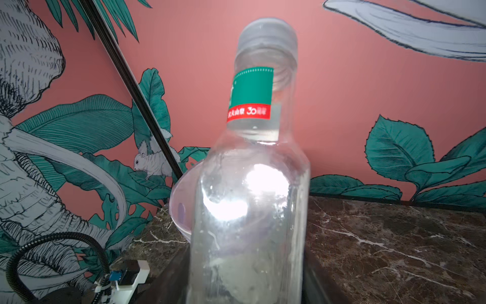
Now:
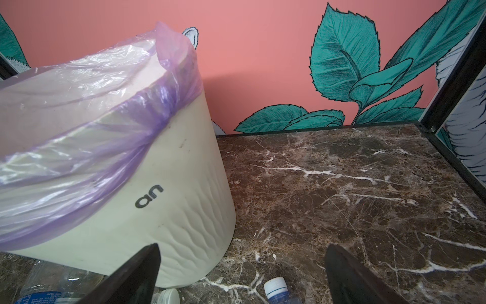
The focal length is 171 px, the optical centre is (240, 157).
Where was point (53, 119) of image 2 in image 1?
hidden
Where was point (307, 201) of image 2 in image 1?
[359, 266]
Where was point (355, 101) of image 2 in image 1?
[412, 182]
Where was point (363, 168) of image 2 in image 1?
[417, 249]
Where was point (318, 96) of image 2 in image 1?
[373, 173]
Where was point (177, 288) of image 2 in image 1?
out of view
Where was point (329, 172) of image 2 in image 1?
[381, 244]
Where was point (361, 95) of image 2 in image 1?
[418, 178]
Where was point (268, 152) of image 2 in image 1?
[324, 214]
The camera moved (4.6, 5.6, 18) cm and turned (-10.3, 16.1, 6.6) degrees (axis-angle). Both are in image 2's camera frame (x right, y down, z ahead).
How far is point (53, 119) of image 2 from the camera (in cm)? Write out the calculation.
In image 1: hidden, so can't triangulate
Depth by eye ≈ 25.1 cm
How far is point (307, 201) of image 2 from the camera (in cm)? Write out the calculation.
In image 1: (359, 266)
Lens distortion: small, but non-square pixels can throw off triangulation
Depth by eye ≈ 35.8 cm
